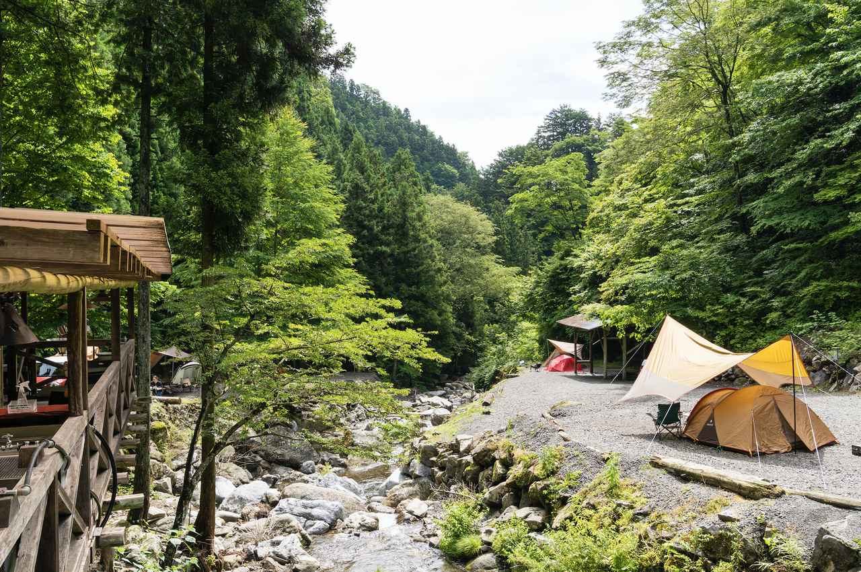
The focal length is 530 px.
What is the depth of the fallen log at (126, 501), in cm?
564.8
